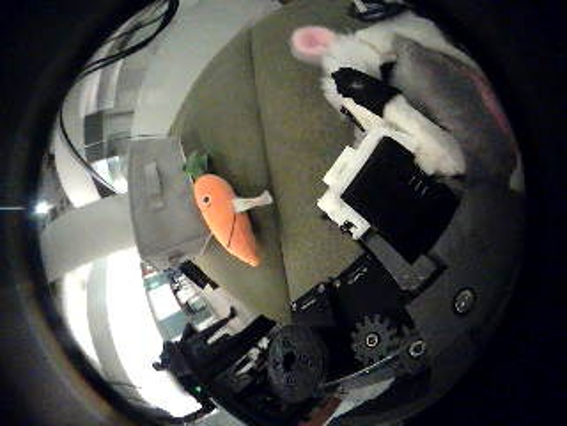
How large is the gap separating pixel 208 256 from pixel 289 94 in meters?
0.476

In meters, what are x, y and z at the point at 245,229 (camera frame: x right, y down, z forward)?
(-0.049, 0.027, 0.178)

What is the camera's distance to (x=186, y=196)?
268 millimetres

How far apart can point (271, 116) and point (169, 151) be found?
1.079 feet

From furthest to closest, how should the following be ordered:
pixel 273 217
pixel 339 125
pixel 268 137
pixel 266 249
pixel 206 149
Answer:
1. pixel 206 149
2. pixel 266 249
3. pixel 273 217
4. pixel 268 137
5. pixel 339 125

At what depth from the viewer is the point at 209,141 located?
24.1cm

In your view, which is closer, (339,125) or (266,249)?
(339,125)

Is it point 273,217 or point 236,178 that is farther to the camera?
point 236,178

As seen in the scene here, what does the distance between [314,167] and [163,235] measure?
28.3 centimetres

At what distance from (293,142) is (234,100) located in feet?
0.479

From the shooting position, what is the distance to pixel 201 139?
0.263 metres

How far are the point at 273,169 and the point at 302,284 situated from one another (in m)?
0.173

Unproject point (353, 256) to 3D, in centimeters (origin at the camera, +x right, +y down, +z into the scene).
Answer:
(8.0, 5.1, 13.3)

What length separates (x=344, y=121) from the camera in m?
0.106

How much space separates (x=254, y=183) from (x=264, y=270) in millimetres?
155

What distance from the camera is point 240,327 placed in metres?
2.015

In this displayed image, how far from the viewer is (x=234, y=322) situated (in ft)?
6.834

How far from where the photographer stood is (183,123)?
0.325 meters

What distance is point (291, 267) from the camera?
191 mm

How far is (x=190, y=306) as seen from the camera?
348.3 centimetres

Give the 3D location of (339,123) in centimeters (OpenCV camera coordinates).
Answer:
(5.7, -8.4, 10.9)

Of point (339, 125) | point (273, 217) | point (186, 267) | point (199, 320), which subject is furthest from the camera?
point (199, 320)

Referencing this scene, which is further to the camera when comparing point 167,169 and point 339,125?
point 167,169
